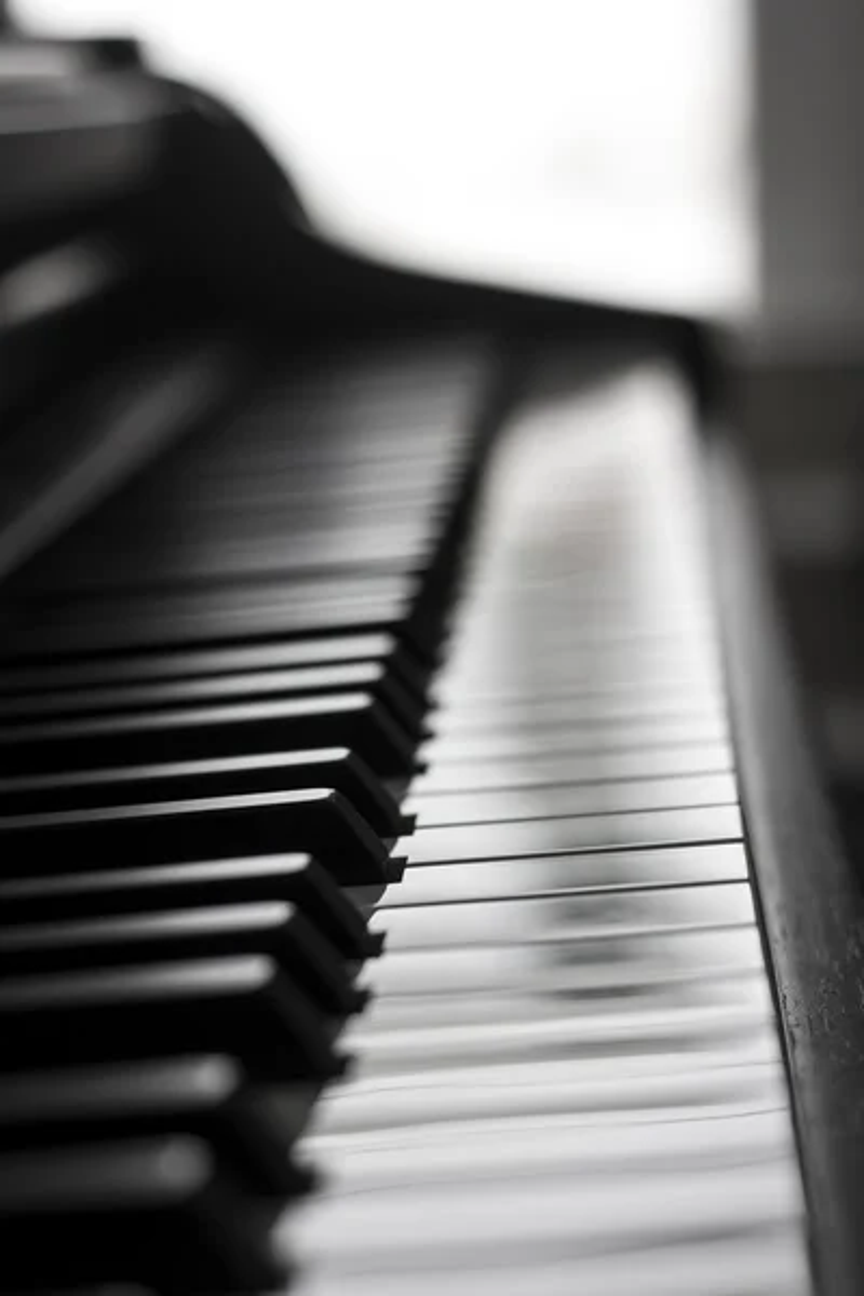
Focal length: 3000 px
<question>What's the straight distance from the spot at pixel (72, 852) over to the piano key near (538, 1219)? (Unit: cm)</question>
<answer>11.1</answer>
<question>What's the straight distance from the spot at pixel (776, 1040) over to the spot at pixel (644, 979)? (Unit: cm)</question>
<answer>2.3</answer>
<question>What depth would a depth sensor at the camera report for the piano key near (538, 1219)? (Unit: cm)</question>
<answer>29.3</answer>
<question>what is distance of the spot at pixel (644, 979) to the camera
(Unit: cm)</question>
<answer>34.5</answer>
<question>Depth reading at the spot at pixel (72, 852)? (Unit: cm)</question>
<answer>38.4</answer>
<question>Tell me how far into the scene the spot at pixel (843, 994) sits, measured from the camera. (Unit: cm)</question>
<answer>34.7</answer>
